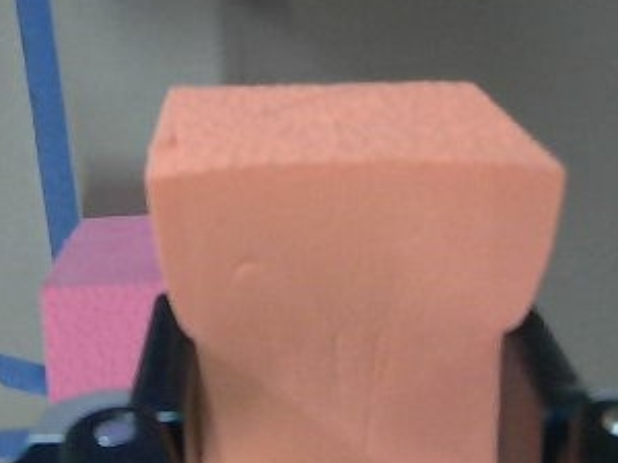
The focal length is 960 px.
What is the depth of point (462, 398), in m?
0.139
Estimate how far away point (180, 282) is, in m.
0.136
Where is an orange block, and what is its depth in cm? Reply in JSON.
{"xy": [353, 231], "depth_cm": 13.4}
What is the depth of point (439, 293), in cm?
13.6
